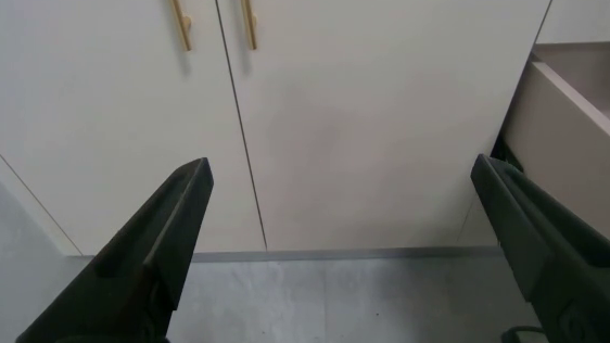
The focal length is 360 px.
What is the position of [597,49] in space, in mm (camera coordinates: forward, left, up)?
(548, -476, 199)

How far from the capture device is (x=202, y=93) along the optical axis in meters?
0.51

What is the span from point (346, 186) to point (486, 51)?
0.30 m

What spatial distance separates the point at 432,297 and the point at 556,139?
18.14 inches

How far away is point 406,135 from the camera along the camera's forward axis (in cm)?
55.4

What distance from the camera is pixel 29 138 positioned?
554mm

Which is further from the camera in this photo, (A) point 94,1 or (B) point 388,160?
(B) point 388,160

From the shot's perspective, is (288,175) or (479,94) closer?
(479,94)

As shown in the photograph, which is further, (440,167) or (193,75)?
(440,167)

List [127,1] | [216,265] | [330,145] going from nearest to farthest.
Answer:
[127,1] < [330,145] < [216,265]

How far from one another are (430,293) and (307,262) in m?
0.30

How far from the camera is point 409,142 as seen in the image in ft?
1.85

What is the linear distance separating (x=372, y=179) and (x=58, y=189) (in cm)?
55.4

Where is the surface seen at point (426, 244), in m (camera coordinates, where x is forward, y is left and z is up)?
(0.738, -0.261, -0.157)

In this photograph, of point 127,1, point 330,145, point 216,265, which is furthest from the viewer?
point 216,265

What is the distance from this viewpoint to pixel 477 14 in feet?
1.42

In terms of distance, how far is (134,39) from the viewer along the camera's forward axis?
1.494 feet

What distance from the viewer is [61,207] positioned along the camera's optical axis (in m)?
0.66

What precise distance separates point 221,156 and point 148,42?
0.650 ft

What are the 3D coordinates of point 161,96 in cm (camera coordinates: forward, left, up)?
(50.9, 20.4, 10.7)

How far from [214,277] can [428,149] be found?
578 mm

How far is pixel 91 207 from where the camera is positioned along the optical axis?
65.8 centimetres

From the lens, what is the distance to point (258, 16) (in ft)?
1.44
